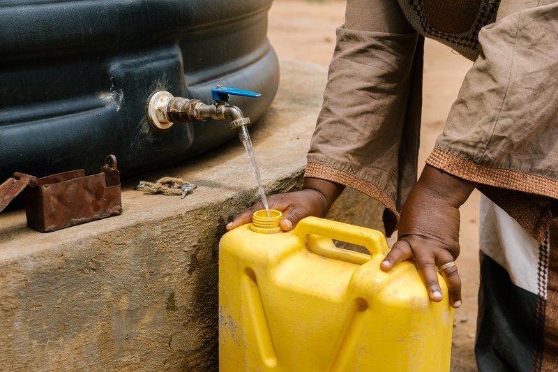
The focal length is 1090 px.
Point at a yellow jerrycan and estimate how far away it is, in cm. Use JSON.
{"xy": [323, 302], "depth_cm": 134.0}
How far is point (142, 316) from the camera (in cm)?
144.6
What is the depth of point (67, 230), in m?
1.393
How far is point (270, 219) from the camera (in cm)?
142.9
